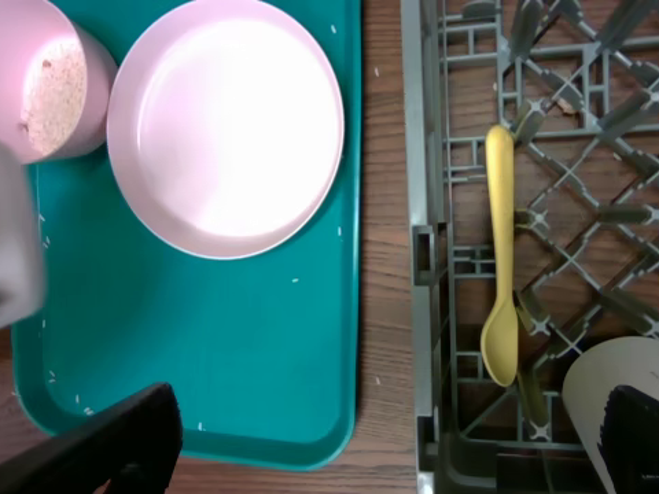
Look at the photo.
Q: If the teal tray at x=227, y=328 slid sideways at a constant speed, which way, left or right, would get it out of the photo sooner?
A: Left.
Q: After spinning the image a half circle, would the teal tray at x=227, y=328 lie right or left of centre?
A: Right.
